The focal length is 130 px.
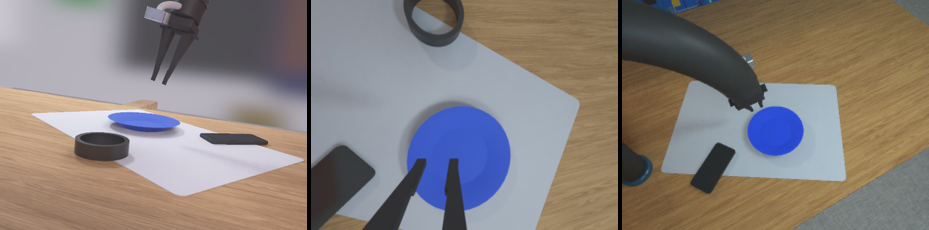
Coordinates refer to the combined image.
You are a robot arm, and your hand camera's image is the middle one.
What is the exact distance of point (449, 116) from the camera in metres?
0.223

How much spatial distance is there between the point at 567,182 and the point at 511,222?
0.498 feet

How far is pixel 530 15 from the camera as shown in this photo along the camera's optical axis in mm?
271

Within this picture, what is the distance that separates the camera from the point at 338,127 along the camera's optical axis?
20.3 cm

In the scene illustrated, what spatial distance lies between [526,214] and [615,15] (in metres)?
0.498

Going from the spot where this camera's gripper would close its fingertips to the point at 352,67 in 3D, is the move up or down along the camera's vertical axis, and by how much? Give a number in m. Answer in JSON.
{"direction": "up", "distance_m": 0.116}

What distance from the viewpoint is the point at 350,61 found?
20.6cm

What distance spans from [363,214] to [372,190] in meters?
0.038

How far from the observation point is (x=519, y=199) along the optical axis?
26.9 cm

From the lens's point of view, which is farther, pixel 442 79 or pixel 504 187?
pixel 504 187

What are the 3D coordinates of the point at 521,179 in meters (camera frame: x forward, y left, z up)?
(0.270, -0.116, -0.130)

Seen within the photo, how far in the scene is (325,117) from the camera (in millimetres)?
200

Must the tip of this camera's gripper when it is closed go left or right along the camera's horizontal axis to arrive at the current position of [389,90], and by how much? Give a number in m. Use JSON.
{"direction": "left", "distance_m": 0.097}

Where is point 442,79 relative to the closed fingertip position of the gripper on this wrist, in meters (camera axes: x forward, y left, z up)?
(0.113, 0.014, 0.104)

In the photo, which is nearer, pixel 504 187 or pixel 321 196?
pixel 321 196

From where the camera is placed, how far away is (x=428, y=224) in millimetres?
233

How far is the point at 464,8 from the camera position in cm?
24.3

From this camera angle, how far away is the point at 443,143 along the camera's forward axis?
232 millimetres

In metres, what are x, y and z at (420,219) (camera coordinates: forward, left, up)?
(0.230, 0.075, -0.179)

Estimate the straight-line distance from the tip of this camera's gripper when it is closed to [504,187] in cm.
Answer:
20.1

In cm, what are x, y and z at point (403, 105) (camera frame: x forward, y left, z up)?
(22.2, 10.1, 1.6)

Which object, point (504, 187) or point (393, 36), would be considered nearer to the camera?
point (393, 36)

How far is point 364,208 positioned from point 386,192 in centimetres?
3.7

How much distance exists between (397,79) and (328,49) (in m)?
0.103

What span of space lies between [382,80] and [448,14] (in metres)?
0.163
